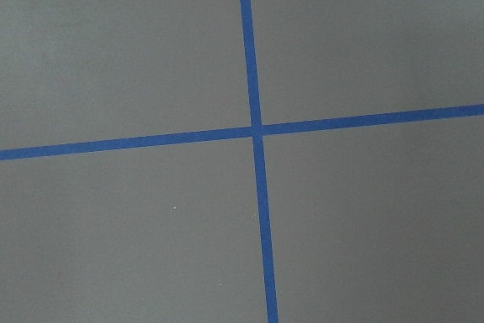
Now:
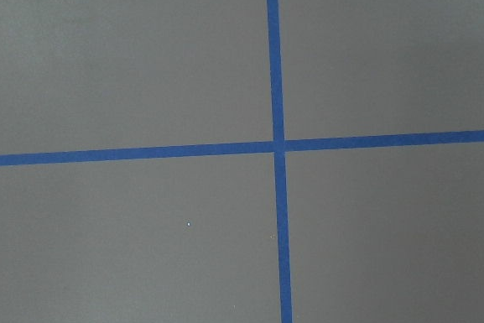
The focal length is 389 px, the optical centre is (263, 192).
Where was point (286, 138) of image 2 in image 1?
[263, 123]
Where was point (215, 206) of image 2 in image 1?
[199, 190]
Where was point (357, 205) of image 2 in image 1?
[332, 183]
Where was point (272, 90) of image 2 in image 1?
[248, 79]
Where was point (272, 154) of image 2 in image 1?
[250, 139]
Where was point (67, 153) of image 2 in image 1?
[59, 146]
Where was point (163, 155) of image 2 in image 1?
[149, 144]
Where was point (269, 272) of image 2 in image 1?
[253, 250]
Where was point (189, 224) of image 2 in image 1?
[175, 208]
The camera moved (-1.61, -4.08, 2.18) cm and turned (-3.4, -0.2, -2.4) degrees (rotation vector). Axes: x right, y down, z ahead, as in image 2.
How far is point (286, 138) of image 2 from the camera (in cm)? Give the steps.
Match in image 1: (263, 123)
Lens distortion: small
Without the rotation = (263, 123) rotated by (3.4, 0.2, 2.4) degrees = (268, 99)
Shift in y = 99 - 138 = -39 px
Pixels from centre = 99 - 192 = -93 px
Depth = (focal length * move down - pixels from centre * move ahead) / shift = (389 * (-4.08) - (-93) * 2.18) / (-39) = (-1587.12 - (-202.74)) / (-39) = -1384.38 / (-39) = 35.5 cm
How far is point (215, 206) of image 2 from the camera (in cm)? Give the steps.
Match in image 1: (199, 190)
Lens distortion: small
Without the rotation = (199, 190) rotated by (3.4, 0.2, 2.4) degrees = (201, 164)
Shift in y = 164 - 206 = -42 px
Pixels from centre = 164 - 192 = -28 px
Depth = (focal length * move down - pixels from centre * move ahead) / shift = (389 * (-4.08) - (-28) * 2.18) / (-42) = (-1587.12 - (-61.04)) / (-42) = -1526.08 / (-42) = 36.3 cm
